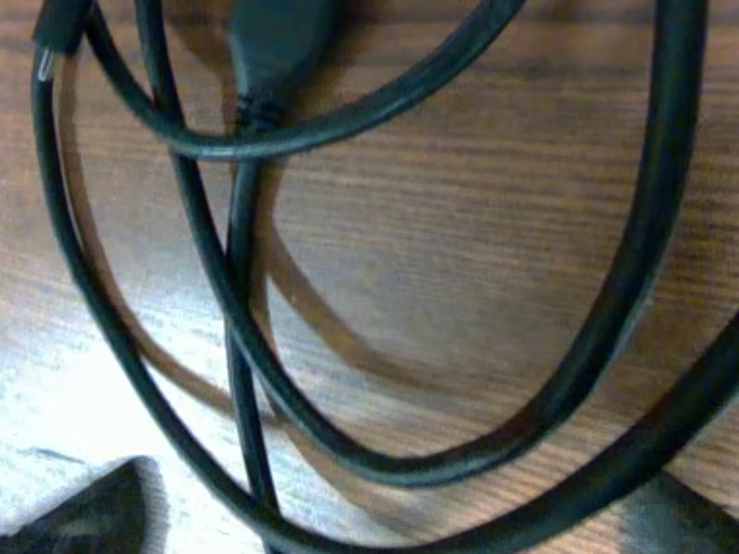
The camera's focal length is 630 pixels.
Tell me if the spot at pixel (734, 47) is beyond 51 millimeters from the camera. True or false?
True.
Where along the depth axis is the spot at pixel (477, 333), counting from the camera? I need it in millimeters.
About 127 millimeters.
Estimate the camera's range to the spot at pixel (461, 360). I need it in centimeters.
About 13.0 centimeters.
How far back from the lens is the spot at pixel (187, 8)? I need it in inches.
About 6.3 inches.
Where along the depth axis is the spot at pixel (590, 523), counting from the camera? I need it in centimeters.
About 11.9 centimeters.
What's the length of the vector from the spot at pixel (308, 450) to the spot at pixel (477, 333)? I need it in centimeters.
About 5.5 centimeters.
